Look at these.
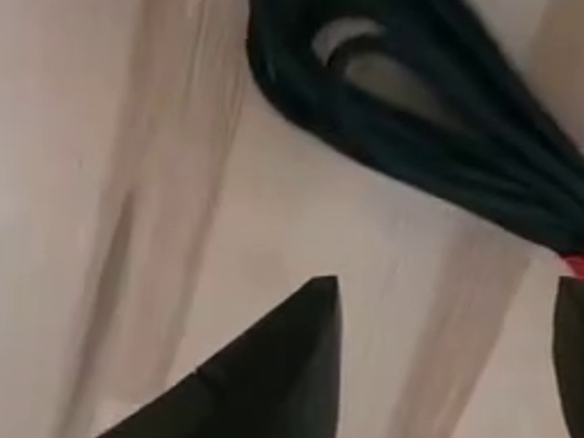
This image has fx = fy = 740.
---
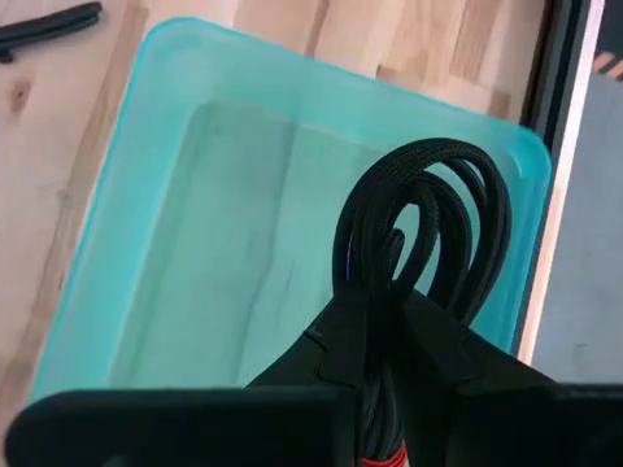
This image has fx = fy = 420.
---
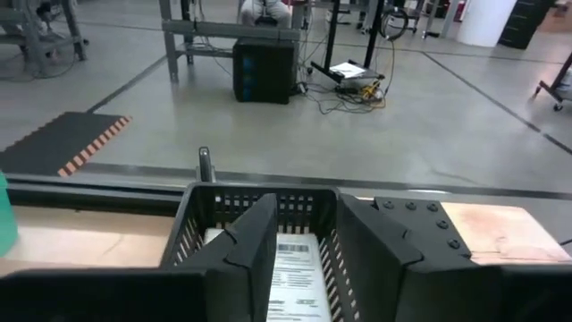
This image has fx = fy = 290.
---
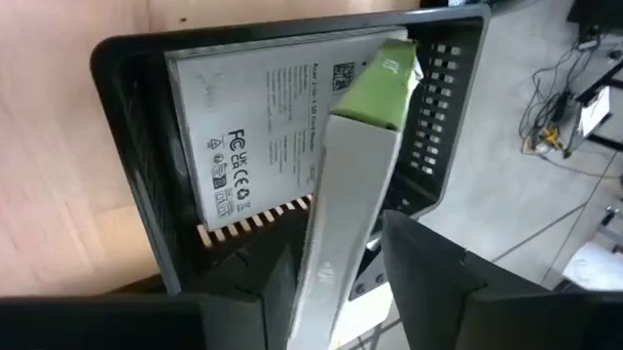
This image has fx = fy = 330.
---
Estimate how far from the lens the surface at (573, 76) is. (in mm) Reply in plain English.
The depth is 2261 millimetres.
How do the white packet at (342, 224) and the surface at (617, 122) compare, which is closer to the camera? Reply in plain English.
It looks like the white packet at (342, 224) is nearer.
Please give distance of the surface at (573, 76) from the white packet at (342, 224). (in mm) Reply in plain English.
It's about 2920 millimetres.
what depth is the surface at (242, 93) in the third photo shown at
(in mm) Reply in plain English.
Estimated at 2466 millimetres.
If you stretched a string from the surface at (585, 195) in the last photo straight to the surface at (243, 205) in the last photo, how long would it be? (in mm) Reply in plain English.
4829 millimetres or so.
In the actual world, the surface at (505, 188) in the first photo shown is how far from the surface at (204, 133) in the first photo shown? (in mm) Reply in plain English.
Close to 61 millimetres.
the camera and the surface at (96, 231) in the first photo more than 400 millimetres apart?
no
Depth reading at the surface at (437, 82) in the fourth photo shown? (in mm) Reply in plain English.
185 millimetres or so.
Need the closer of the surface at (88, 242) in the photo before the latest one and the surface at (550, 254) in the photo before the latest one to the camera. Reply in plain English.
That would be the surface at (88, 242) in the photo before the latest one.
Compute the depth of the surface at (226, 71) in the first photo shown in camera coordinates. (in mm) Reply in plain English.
148 millimetres.
